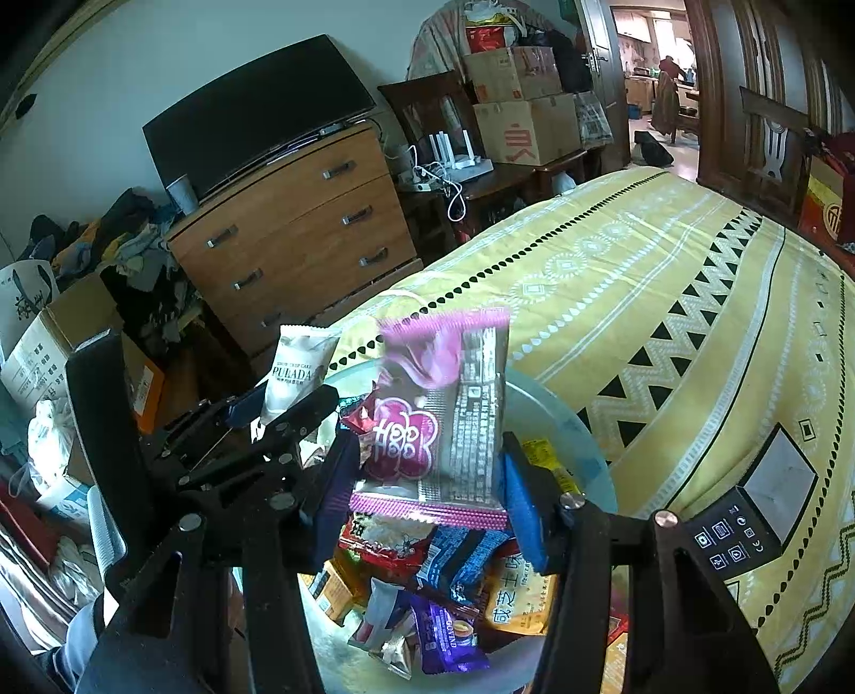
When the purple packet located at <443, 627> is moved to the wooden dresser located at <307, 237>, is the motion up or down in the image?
Up.
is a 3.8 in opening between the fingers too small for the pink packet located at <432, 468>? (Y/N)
N.
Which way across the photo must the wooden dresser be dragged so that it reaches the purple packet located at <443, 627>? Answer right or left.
Right.
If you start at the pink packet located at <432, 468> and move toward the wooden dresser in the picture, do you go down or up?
Up.
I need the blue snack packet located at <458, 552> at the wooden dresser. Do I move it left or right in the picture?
Left.
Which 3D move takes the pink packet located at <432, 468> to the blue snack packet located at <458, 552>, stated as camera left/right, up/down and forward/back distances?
Right: 0.8 in, down: 3.6 in, forward: 3.1 in.
